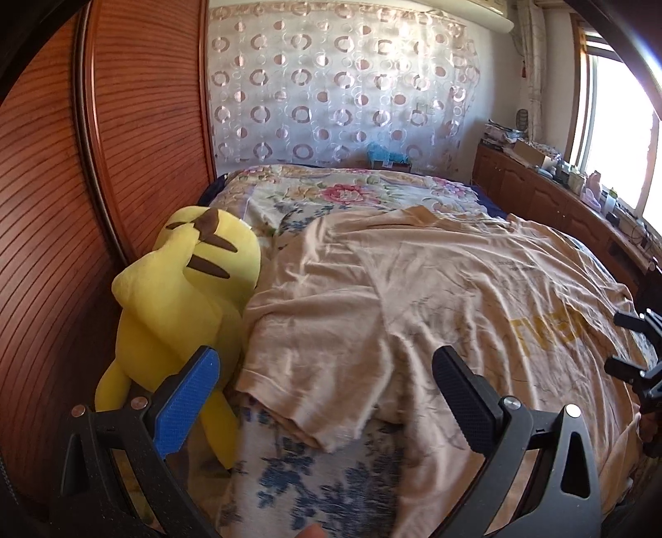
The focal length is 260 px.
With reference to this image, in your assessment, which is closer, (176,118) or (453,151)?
(176,118)

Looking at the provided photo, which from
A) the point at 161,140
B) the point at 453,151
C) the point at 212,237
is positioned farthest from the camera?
the point at 453,151

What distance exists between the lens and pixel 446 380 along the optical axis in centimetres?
8.9

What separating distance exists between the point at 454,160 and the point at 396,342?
227.7cm

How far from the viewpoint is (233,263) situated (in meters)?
0.450

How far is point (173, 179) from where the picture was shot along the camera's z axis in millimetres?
731

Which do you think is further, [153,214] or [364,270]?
[153,214]

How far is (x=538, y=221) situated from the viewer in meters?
1.239

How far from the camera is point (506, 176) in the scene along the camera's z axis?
1498mm

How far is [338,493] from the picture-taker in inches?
4.41

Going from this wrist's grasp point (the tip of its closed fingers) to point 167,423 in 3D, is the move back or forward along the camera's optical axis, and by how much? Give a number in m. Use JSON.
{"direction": "back", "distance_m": 0.071}

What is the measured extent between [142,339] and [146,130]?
0.631m

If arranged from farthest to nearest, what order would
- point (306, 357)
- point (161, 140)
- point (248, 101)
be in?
point (248, 101) > point (161, 140) > point (306, 357)

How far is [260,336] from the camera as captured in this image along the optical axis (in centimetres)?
19.5

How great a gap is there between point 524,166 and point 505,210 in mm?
401

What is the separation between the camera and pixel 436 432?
0.128 metres

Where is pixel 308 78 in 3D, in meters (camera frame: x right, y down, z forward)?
(-0.115, -1.461, 1.452)

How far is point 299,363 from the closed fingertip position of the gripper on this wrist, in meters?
0.061

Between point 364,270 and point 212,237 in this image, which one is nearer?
point 364,270

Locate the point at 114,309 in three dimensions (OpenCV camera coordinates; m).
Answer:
(-0.523, 0.078, 0.476)

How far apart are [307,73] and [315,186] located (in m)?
1.111

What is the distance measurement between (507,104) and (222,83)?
95.53 inches

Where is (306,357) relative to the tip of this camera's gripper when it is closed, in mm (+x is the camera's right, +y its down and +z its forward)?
(-13, 24, 55)

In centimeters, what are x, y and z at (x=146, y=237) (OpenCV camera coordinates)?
(-51.2, -11.9, 60.4)

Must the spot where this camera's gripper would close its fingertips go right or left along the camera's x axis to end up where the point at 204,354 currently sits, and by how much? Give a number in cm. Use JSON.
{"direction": "left", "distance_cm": 4.9}

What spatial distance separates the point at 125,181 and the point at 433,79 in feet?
6.910

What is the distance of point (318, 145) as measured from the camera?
5.953 feet
